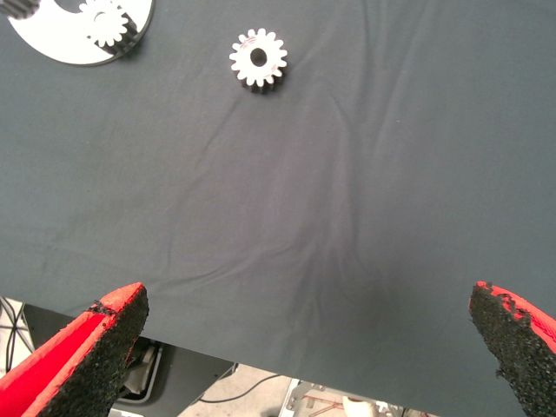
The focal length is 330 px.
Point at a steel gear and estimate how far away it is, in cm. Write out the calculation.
Location: (259, 65)
Opposite edges: (239, 38), (280, 79)
Apparent size = sqrt((280 - 239)^2 + (79 - 38)^2) = 58 px
Actual size ≈ 5.6 cm
Distance from the camera = focal length * actual size / apparent size = 330 * 5.6 / 58 = 31.9 cm
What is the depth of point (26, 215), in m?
0.340
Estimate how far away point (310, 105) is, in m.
0.341
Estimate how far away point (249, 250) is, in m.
0.358
